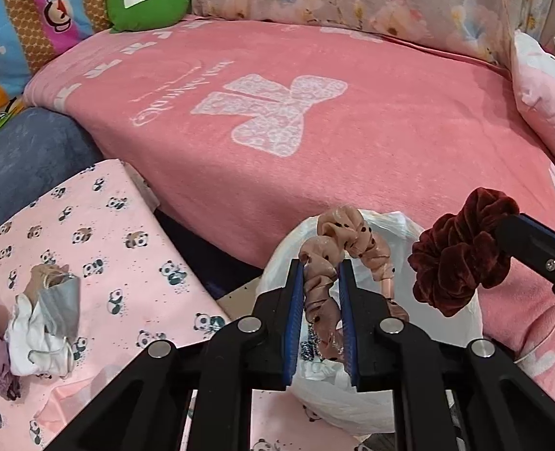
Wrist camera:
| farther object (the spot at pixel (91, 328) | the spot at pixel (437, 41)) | the spot at pixel (437, 41) |
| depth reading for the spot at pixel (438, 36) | 638 millimeters |
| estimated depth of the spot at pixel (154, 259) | 354 millimeters |
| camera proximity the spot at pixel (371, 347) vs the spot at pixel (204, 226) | the spot at pixel (371, 347) |
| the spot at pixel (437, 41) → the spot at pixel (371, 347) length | 917 millimeters |
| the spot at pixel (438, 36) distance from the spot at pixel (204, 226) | 806 millimeters |
